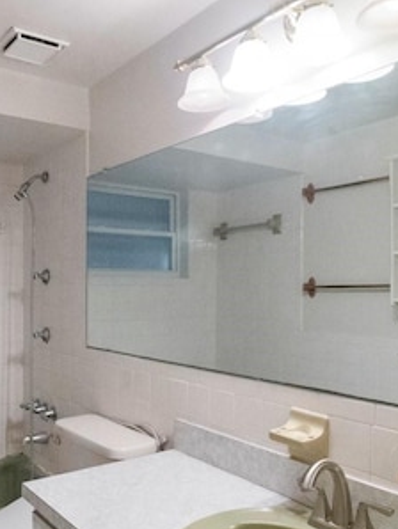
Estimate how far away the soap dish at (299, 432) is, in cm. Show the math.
Opposite edges: (268, 435), (329, 435)
Physical size ≈ 15.7 cm
Size in pixels = 329 - 268 = 61 px
Focal length ≈ 500 px
Depth = focal length × physical size / size in pixels = 500 × 15.7 / 61 = 128.7 cm
